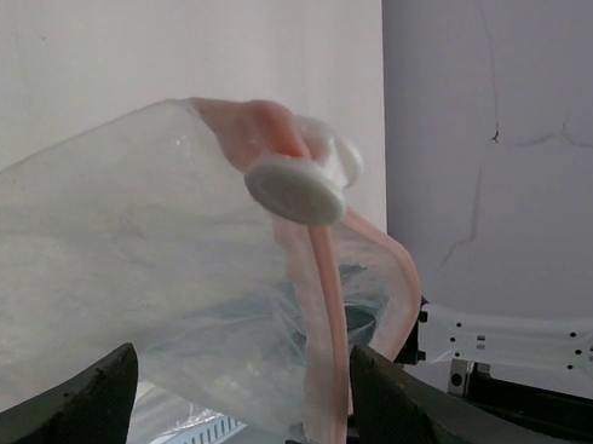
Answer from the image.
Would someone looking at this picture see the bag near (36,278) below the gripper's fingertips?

no

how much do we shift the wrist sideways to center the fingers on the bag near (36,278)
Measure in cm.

14.9 left

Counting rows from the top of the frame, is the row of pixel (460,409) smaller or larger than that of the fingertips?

larger

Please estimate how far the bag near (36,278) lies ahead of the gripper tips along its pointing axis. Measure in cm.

14.2

